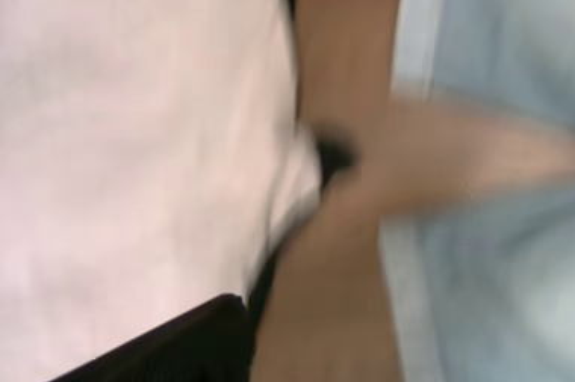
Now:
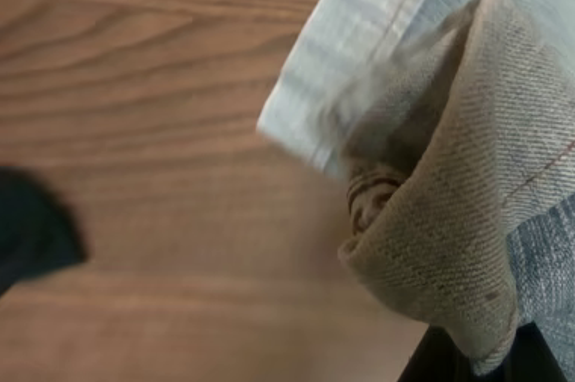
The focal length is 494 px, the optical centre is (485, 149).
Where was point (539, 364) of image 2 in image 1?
on the gripper
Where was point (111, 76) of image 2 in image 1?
[360, 73]
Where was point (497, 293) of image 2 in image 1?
moved
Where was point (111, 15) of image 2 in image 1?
[356, 45]
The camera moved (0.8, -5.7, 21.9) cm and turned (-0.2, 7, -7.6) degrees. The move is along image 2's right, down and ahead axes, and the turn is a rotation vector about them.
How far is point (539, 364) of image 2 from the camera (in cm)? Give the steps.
In image 1: it moves with the camera, so can't triangulate
Estimated depth ≈ 6.7 cm
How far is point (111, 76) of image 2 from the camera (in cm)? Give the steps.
In image 1: (360, 73)
Lens distortion: small
Without the rotation = (360, 73) rotated by (0.2, -7, 7.6) degrees = (305, 48)
Shift in x = 305 − 111 = 194 px
Pixels from centre = 305 − 485 = -180 px
Depth = (focal length × move right − pixels from centre × move ahead) ÷ shift = (494 × 0.8 − (-180) × 21.9) ÷ 194 = (395.2 − (-3942)) ÷ 194 = 4337.2 ÷ 194 = 22.4 cm
